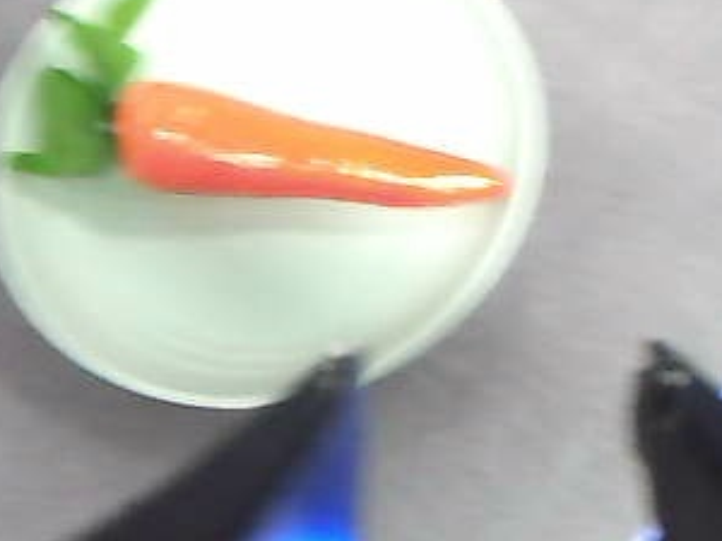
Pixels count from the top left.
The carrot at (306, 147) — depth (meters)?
0.409 m.
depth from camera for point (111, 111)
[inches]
17.0 in.
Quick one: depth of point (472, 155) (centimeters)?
41.9 cm.
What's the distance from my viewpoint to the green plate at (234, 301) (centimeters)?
42.0 cm.
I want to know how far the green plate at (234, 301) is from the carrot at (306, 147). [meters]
0.064 m.
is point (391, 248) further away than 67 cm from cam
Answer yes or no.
No.
